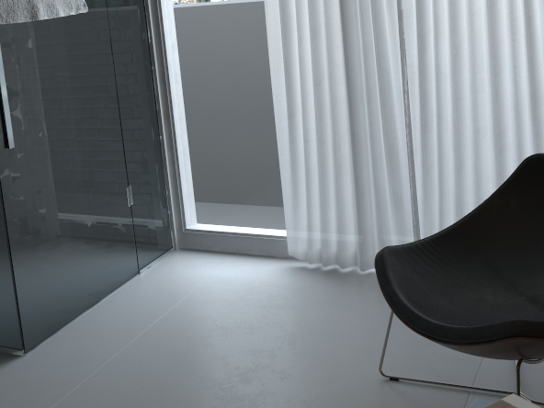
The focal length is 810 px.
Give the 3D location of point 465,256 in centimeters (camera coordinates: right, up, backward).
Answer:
(65, -17, -288)

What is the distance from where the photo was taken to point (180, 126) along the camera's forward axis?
4123 millimetres

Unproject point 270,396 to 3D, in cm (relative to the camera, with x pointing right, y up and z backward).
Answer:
(-1, -64, -286)

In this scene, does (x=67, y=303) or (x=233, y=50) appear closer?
(x=67, y=303)

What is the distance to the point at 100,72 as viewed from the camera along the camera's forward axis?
141 inches

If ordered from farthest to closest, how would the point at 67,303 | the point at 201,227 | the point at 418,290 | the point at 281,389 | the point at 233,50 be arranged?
the point at 201,227
the point at 233,50
the point at 67,303
the point at 281,389
the point at 418,290

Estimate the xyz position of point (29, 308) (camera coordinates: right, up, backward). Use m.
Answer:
(-0.97, -0.42, -3.26)

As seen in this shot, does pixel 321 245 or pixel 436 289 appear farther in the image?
pixel 321 245

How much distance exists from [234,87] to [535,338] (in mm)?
2112

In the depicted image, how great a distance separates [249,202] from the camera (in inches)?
161

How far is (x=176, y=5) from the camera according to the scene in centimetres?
391

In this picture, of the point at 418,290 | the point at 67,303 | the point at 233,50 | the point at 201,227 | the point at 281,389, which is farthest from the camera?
the point at 201,227

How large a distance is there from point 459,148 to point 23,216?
5.87 feet

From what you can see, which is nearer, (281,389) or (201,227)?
(281,389)

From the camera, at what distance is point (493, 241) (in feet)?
9.50

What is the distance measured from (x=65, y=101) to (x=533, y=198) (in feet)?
6.13

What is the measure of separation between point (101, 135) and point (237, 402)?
1402 mm

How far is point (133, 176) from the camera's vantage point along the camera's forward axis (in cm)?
389

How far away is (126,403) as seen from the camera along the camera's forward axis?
2867mm

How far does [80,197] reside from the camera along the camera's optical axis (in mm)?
3513

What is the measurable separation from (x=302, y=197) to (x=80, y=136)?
42.1 inches

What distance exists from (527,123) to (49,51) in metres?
1.96

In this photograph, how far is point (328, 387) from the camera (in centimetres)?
289
